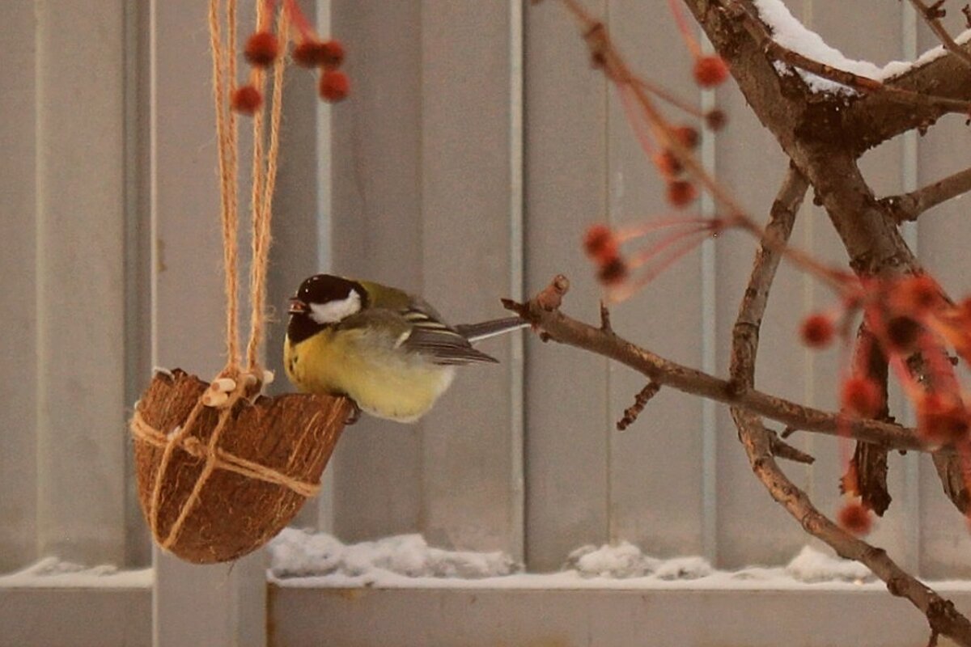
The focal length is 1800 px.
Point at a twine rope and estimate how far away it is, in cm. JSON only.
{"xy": [222, 458], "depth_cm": 95.2}
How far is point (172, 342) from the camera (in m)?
1.433
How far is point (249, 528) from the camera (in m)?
0.967
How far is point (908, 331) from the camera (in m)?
0.631
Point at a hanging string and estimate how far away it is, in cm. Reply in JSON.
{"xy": [264, 205], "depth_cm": 96.9}
